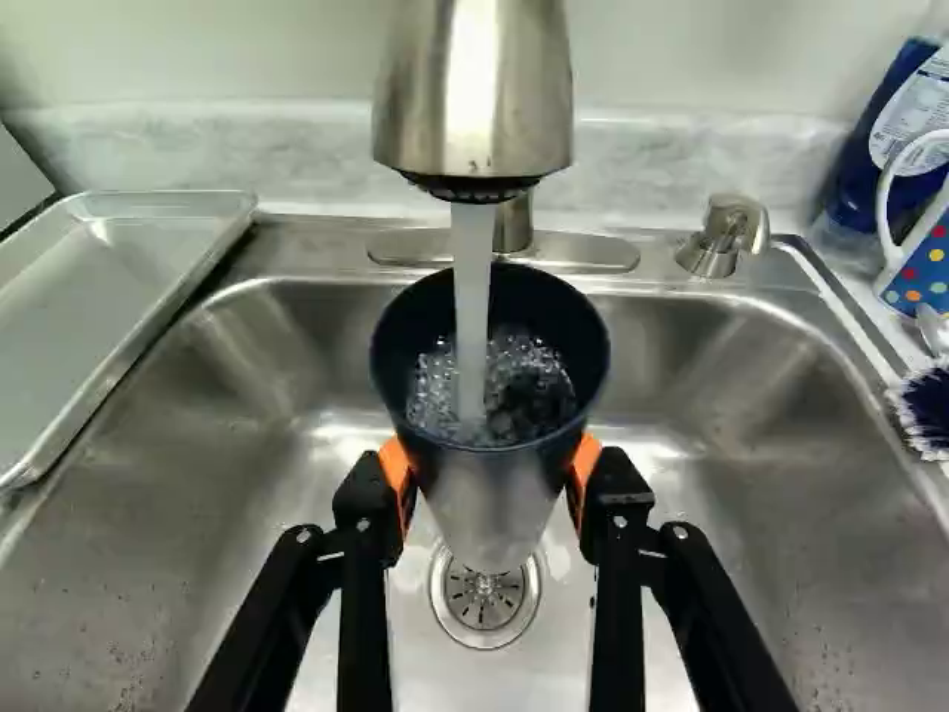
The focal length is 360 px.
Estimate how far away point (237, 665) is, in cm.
8.3
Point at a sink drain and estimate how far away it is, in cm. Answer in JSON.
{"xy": [484, 597], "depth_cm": 35.3}
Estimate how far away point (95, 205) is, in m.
0.374
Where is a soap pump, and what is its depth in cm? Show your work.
Position in the image: (724, 235)
Edges: (705, 277), (752, 200)
Span in the image = √((752 − 705)² + (277 − 200)²) = 90 px
True span ≈ 7.0 cm
Distance from the camera = focal length × true span ÷ span in the image = 360 × 7.0 ÷ 90 = 28.0 cm
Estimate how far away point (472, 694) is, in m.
0.306
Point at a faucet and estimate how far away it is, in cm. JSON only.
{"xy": [475, 106], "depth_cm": 7.5}
